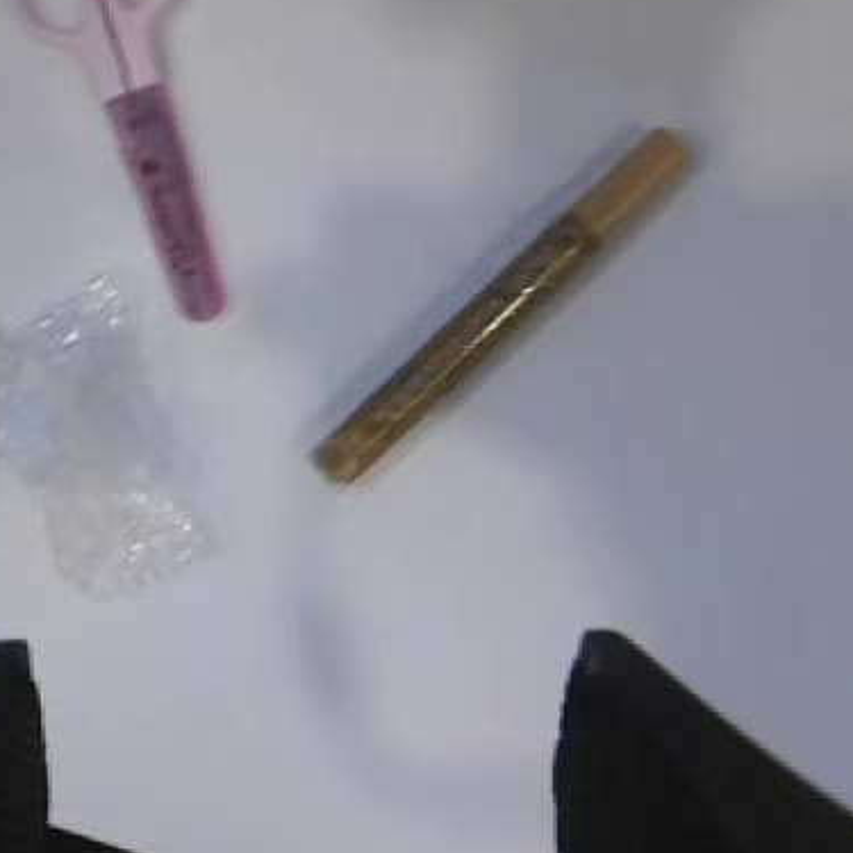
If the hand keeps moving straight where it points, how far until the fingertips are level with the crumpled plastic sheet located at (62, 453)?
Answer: 7.7in from the fingertips.
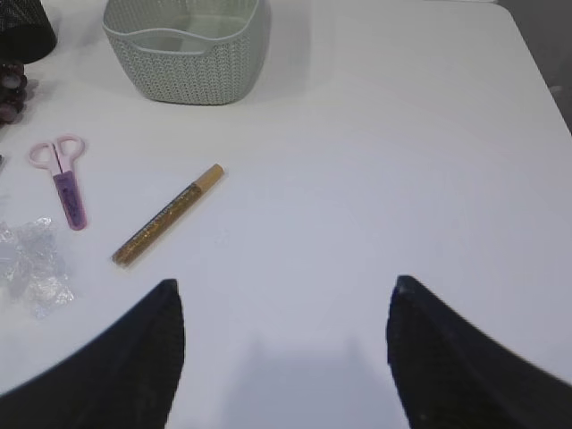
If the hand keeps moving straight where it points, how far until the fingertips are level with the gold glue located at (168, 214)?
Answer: 9.9in from the fingertips.
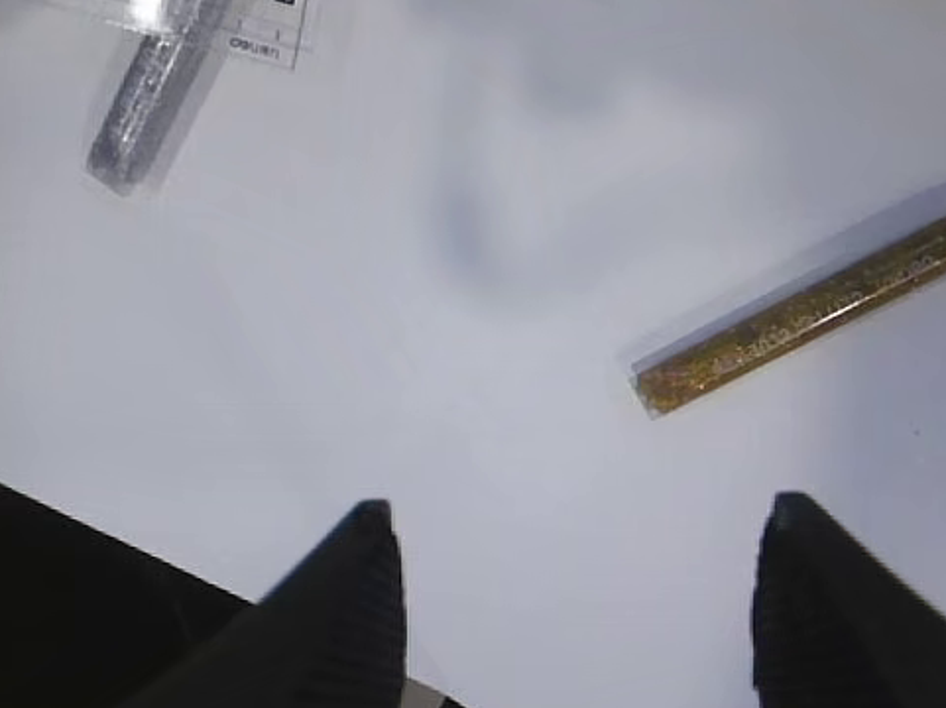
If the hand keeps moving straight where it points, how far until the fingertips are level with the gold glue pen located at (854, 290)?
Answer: 5.6in from the fingertips.
